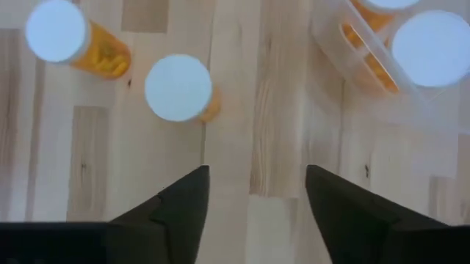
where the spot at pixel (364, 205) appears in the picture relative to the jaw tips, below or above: below
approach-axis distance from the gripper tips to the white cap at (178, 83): 2.4 in
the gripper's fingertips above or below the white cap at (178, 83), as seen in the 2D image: below
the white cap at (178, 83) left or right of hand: left
